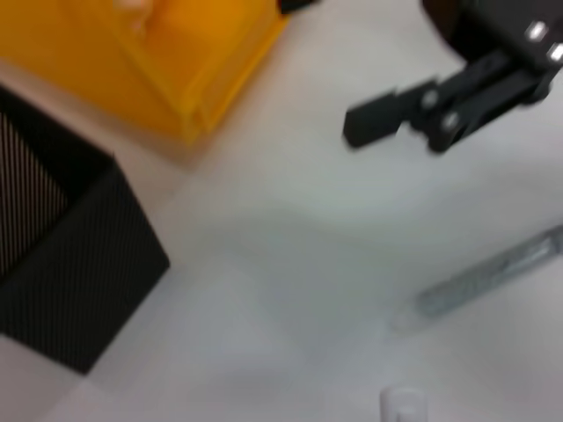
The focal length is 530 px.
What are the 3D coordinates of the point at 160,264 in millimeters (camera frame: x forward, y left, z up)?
(280, 60, -27)

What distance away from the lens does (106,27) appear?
232 mm

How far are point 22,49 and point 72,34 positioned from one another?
0.08 m

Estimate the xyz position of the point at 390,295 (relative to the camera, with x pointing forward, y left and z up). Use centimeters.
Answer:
(28.8, -6.1, -4.5)

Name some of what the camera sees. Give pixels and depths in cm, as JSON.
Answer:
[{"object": "pen holder", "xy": [62, 255], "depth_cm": 19.5}]

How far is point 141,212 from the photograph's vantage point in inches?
9.11

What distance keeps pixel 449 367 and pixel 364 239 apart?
0.08m

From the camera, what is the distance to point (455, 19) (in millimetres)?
191

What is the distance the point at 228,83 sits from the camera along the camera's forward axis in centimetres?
29.7

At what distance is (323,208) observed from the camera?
0.31 meters

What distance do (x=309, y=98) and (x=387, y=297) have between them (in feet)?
0.45

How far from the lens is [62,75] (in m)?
0.32

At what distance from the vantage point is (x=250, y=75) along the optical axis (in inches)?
13.82

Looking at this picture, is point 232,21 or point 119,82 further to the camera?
point 232,21

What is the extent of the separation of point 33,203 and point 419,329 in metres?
0.21

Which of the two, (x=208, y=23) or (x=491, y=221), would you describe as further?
(x=208, y=23)

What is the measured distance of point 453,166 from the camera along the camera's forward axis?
1.056ft

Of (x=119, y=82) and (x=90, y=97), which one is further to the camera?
(x=90, y=97)
